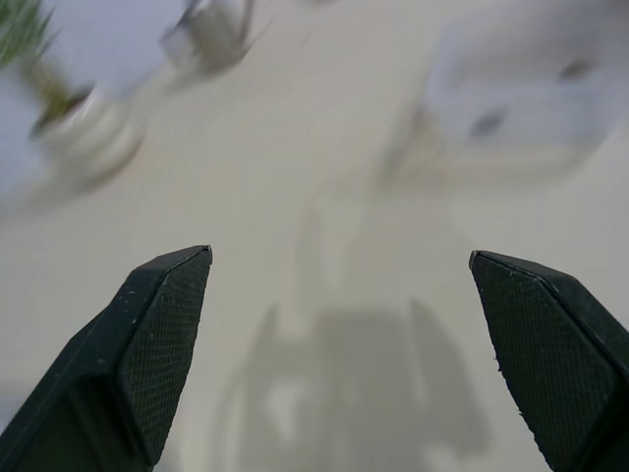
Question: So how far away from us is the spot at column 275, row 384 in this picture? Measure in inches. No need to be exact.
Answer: 9in.

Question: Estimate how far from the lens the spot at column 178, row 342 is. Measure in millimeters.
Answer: 80mm.

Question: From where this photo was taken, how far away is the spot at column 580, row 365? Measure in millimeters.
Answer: 64mm.

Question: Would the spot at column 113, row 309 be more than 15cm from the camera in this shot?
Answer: No.

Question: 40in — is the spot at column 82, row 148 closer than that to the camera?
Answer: Yes.

